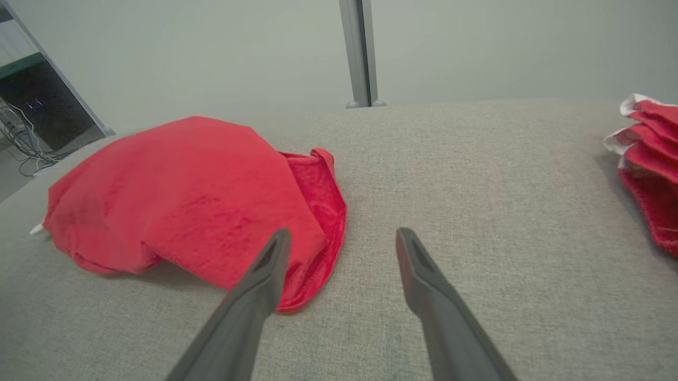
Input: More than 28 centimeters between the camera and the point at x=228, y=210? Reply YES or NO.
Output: NO.
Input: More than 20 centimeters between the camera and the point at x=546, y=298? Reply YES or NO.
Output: NO.
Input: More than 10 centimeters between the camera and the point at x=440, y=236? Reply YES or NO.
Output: YES.
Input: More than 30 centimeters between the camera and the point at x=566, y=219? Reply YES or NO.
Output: NO.
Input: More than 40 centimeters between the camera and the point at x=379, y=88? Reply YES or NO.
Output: YES.
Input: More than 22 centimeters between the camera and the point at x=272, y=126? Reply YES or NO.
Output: YES.
